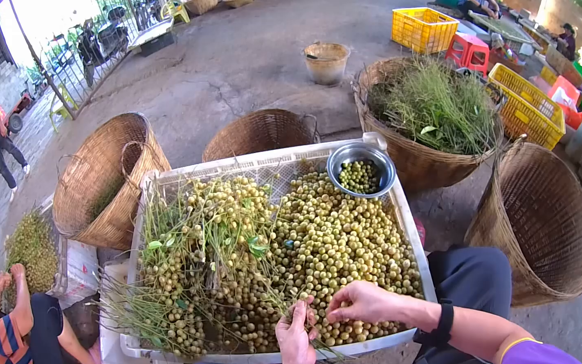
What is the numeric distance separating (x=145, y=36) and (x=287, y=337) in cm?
358.1

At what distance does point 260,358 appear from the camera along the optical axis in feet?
1.411

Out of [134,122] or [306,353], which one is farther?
[134,122]

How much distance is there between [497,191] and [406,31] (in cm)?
174.3

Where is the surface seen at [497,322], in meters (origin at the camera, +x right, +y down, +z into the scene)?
(0.315, 0.206, 0.238)

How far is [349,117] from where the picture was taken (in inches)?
49.92

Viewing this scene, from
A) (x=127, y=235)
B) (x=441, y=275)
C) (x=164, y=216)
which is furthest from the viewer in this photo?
(x=127, y=235)

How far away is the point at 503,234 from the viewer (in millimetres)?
495

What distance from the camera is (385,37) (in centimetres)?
179.3

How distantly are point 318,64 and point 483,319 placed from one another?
1.426 m

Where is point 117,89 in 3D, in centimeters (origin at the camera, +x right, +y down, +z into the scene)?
(-192.5, -106.7, 217.1)

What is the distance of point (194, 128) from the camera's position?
1469 millimetres

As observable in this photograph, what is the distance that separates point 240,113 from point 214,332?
1.250 metres

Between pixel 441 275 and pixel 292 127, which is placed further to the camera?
pixel 292 127

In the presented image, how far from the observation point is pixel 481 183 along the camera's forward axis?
979mm

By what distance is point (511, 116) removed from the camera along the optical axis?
3.281ft

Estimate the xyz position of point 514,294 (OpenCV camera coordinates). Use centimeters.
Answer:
(69.3, 32.9, 48.4)

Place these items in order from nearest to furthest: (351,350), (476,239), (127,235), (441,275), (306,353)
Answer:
1. (306,353)
2. (351,350)
3. (441,275)
4. (476,239)
5. (127,235)

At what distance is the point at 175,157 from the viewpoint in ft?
4.330

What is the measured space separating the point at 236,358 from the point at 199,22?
3.731m

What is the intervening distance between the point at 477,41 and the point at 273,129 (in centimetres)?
165.0

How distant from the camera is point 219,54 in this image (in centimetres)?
207.6

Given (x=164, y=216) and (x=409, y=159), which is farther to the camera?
(x=409, y=159)
